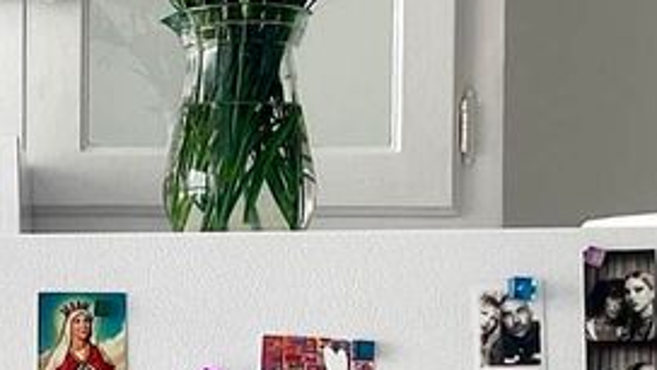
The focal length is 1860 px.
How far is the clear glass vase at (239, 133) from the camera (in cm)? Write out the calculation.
Endpoints: (239, 6), (239, 230)
Actual span: about 15.2 cm
Span in the image = 230 - 6 = 224 px
Depth = focal length * actual span / span in the image = 1860 * 15.2 / 224 = 126.2 cm
